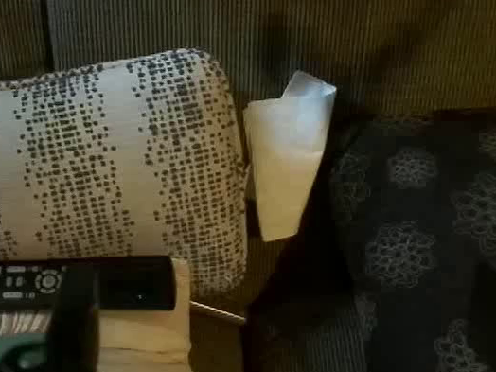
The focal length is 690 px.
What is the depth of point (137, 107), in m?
0.674
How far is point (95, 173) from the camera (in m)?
0.678
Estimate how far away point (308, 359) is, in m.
0.820
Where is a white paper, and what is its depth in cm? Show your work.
Position in the image: (286, 120)
Opposite edges: (262, 237), (296, 72)
Size in pixels = sqrt((296 - 262)**2 + (237 - 72)**2) = 168 px
True size ~ 19.6 cm
Distance from the camera = focal length * true size / size in pixels = 690 * 19.6 / 168 = 80.5 cm
